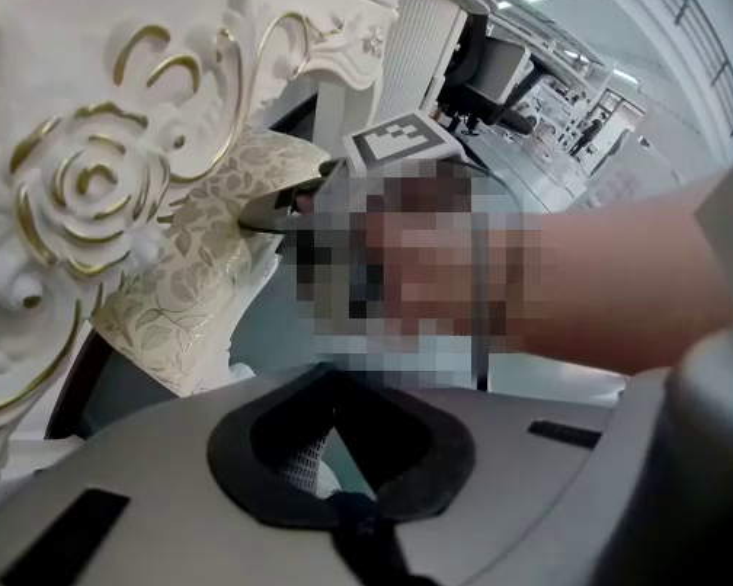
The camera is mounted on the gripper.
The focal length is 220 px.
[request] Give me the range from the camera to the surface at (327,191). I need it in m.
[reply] 0.125 meters
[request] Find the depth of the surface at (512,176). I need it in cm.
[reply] 138.5 centimeters
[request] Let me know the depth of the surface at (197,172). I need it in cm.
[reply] 5.8 centimeters
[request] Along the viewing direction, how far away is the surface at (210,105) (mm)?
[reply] 47 millimeters
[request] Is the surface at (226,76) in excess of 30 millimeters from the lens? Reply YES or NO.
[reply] YES
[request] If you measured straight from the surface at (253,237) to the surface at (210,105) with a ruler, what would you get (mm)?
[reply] 156 millimeters
